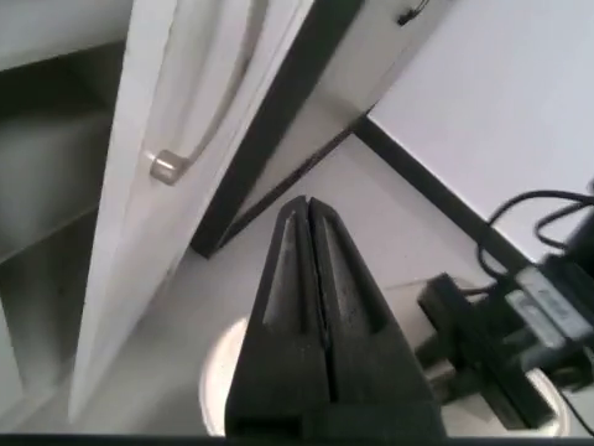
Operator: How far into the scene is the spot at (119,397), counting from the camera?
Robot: 67.3 cm
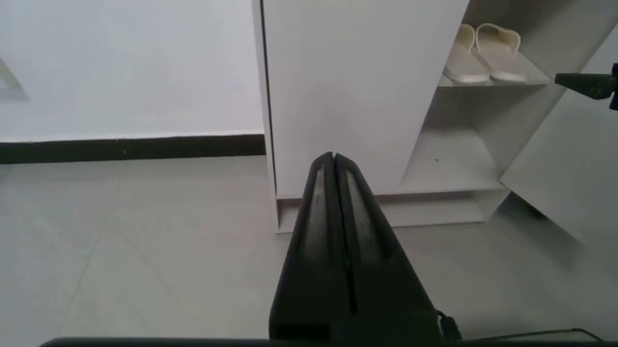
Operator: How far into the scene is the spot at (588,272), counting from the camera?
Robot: 70.9 cm
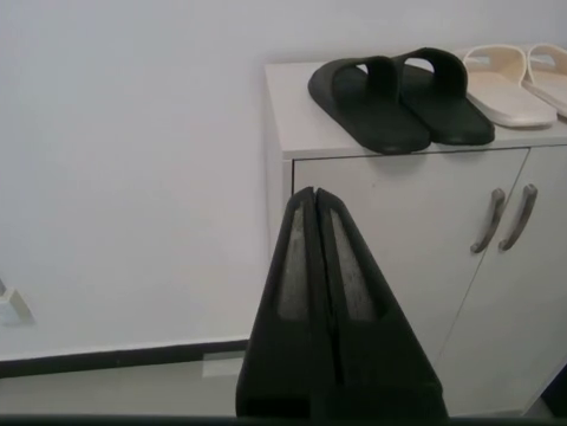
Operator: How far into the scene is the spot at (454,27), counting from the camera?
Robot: 61.7 cm
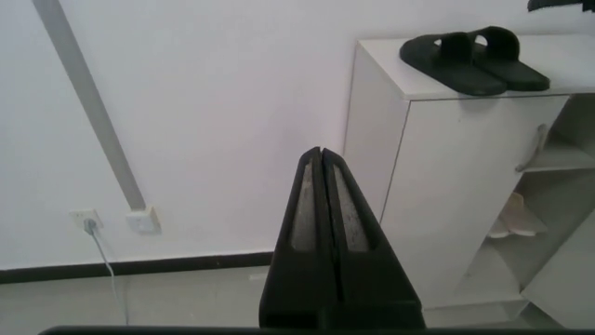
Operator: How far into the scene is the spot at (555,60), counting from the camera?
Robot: 50.7 cm
